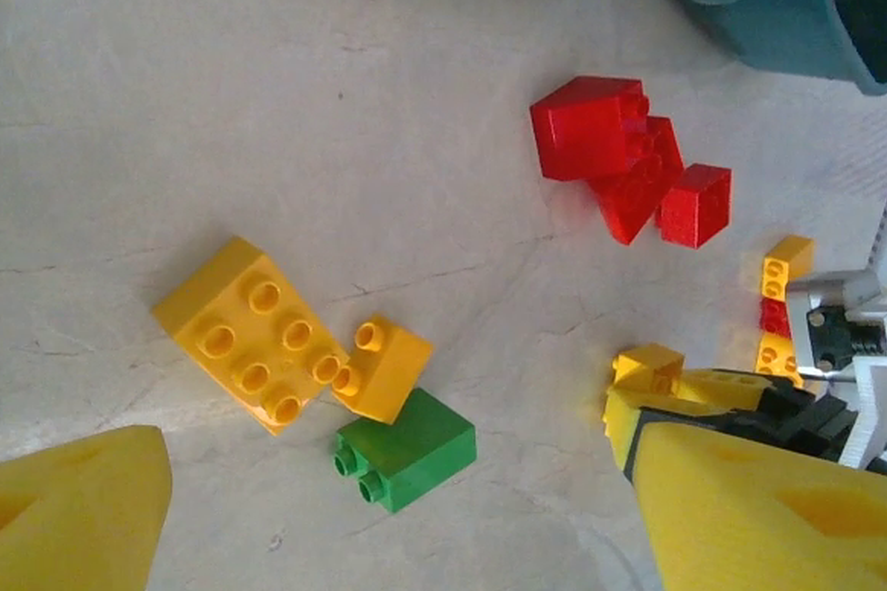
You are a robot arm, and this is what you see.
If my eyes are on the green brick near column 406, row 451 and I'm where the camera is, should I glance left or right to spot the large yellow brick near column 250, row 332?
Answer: left
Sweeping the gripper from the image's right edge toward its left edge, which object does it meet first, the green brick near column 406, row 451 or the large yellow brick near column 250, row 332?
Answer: the green brick
